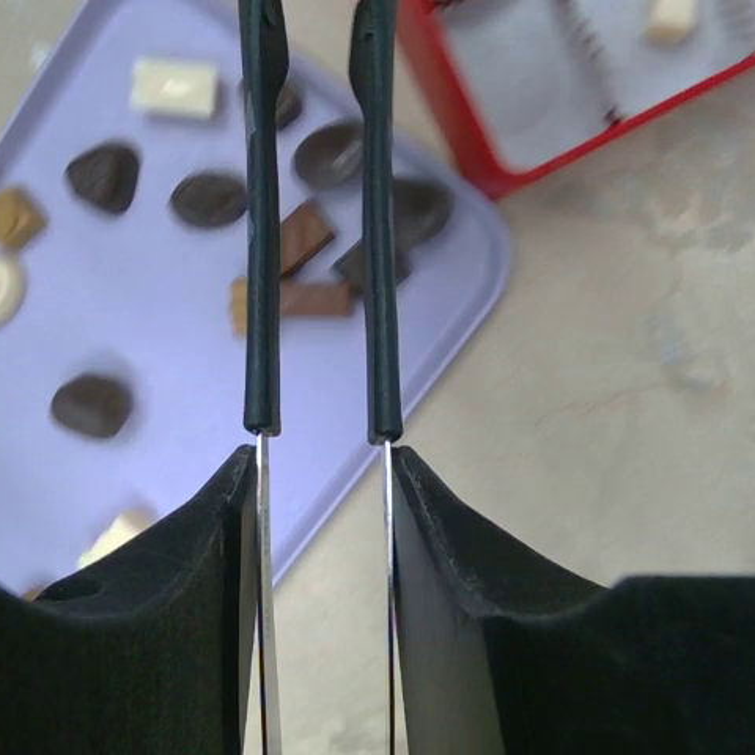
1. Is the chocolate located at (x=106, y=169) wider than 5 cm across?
no
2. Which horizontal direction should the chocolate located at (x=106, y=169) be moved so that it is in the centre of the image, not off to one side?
right
